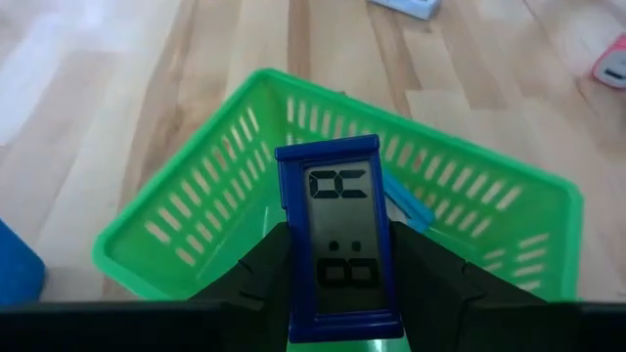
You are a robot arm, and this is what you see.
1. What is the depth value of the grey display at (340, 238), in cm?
Around 9.3 centimeters.
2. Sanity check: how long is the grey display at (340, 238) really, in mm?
Around 43 millimeters.
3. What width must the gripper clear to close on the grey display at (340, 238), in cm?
Around 1.9 centimeters.
